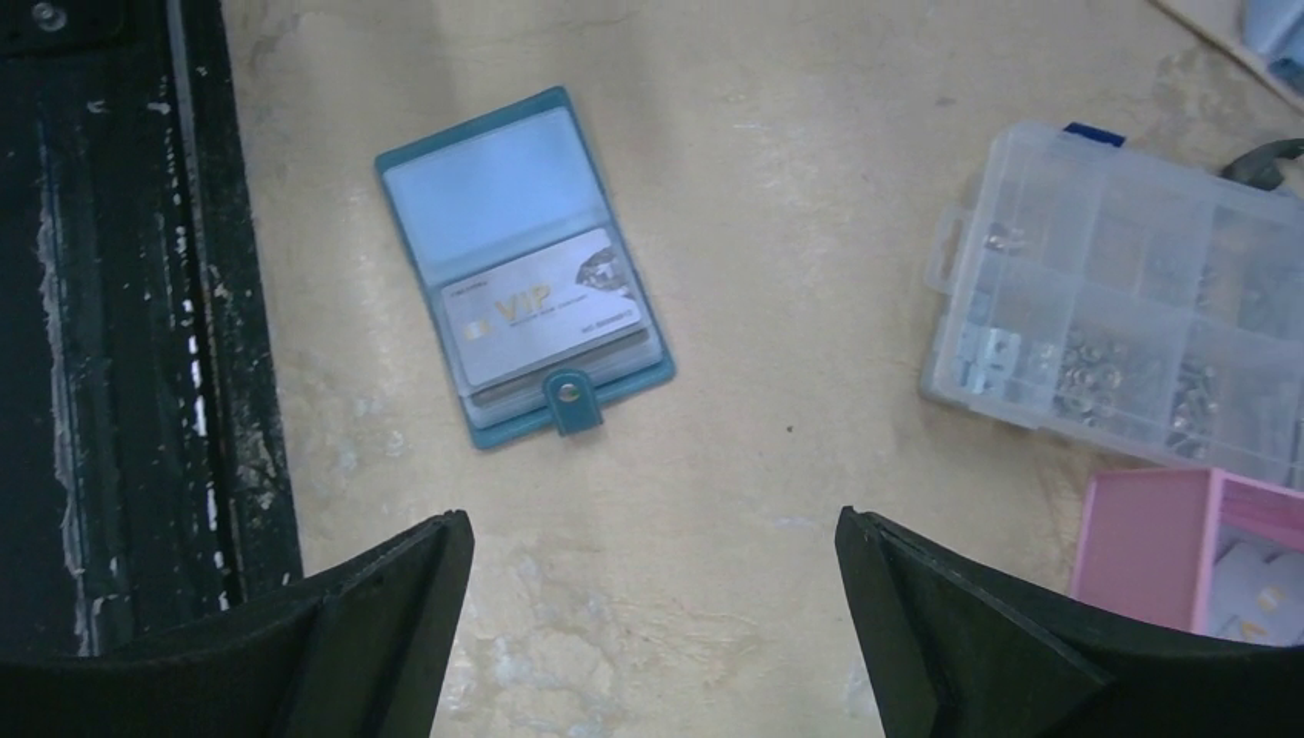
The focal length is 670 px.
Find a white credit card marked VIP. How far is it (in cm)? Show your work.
Location: (549, 300)
Edges: (454, 340), (628, 274)
Size in pixels = sqrt((628 - 454)^2 + (340 - 274)^2) = 186 px
True size ≈ 8.8 cm
Depth = focal length * true size / size in pixels = 670 * 8.8 / 186 = 31.7 cm
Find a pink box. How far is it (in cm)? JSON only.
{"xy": [1157, 514], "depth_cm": 27.5}
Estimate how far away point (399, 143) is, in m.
0.350
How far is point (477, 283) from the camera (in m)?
0.323
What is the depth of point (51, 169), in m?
0.341
